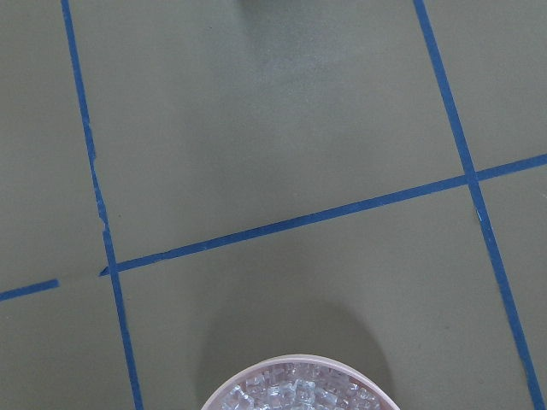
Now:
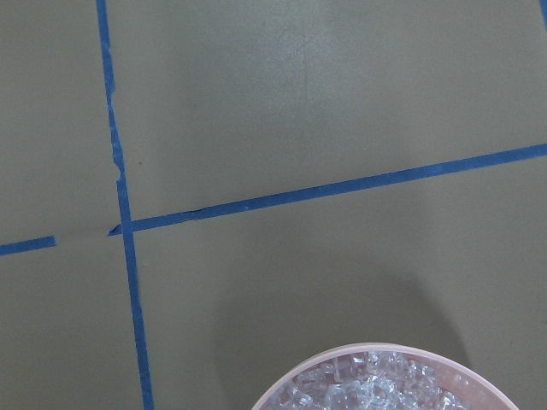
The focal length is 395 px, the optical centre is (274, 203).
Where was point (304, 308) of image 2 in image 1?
[255, 326]
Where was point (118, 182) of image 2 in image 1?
[103, 232]
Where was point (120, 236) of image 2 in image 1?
[109, 276]
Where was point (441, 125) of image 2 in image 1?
[356, 171]
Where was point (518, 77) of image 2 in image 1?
[416, 127]
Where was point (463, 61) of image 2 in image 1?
[371, 116]
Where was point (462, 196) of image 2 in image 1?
[375, 228]
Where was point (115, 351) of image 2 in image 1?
[111, 368]
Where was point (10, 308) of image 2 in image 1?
[27, 339]
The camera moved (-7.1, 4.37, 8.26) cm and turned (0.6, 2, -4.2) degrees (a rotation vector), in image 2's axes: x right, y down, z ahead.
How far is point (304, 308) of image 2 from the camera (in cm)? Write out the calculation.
Match in image 1: (255, 326)
Lens distortion: small
Corrected for the turn = (255, 326) rotated by (-0.6, -2, 4.2) degrees = (232, 329)
Parallax in x = 232 - 304 = -72 px
Pixels from centre = 232 - 274 = -42 px
Depth = (focal length * move right - pixels from centre * move ahead) / parallax = (395 * (-7.1) - (-42) * 8.26) / (-72) = (-2804.5 - (-346.92)) / (-72) = -2457.58 / (-72) = 34.1 cm
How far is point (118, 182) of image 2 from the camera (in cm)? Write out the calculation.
Match in image 1: (103, 232)
Lens distortion: small
Corrected for the turn = (103, 232) rotated by (-0.6, -2, 4.2) degrees = (84, 223)
Parallax in y = 223 - 182 = 41 px
Pixels from centre = 223 - 203 = 20 px
Depth = (focal length * move down - pixels from centre * move ahead) / parallax = (395 * 4.37 - 20 * 8.26) / 41 = (1726.15 - 165.2) / 41 = 1560.95 / 41 = 38.1 cm
